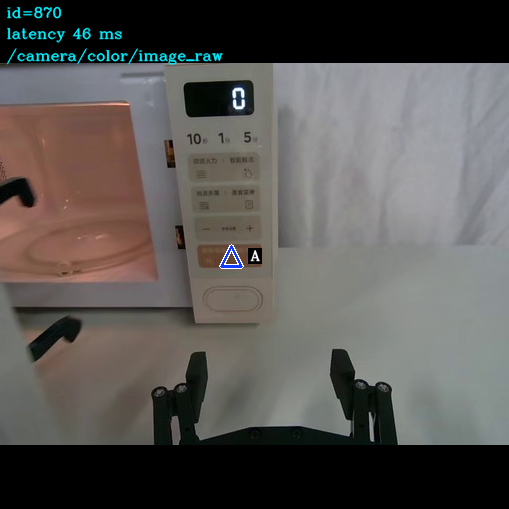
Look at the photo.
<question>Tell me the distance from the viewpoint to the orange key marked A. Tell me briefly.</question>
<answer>Its depth is about 11.2 inches.</answer>
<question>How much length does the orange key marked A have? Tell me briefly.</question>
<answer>Around 2.3 inches, longest side.</answer>
